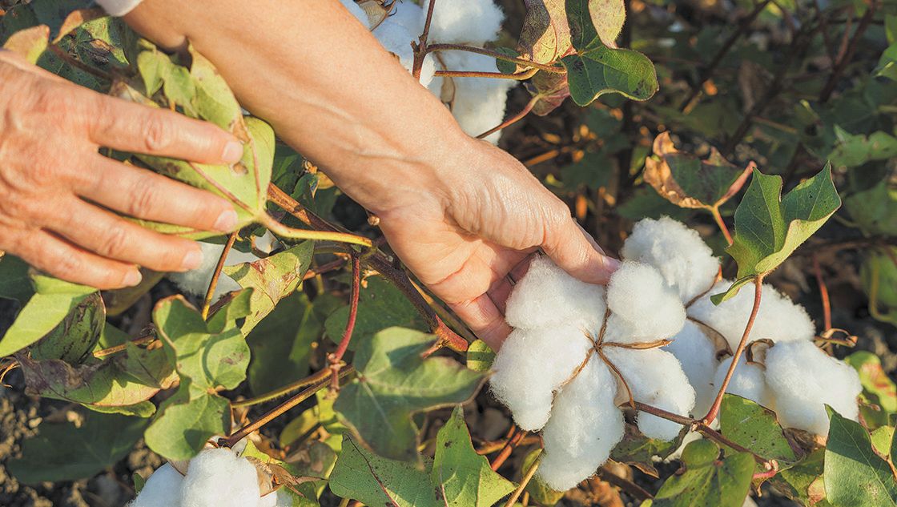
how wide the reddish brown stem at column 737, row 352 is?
0.3 cm.
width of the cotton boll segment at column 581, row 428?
3.4 cm.
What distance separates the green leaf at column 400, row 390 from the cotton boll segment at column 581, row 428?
11.8 cm.
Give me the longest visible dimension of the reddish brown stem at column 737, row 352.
7.4 cm.
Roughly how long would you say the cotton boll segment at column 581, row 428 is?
6.4 cm.
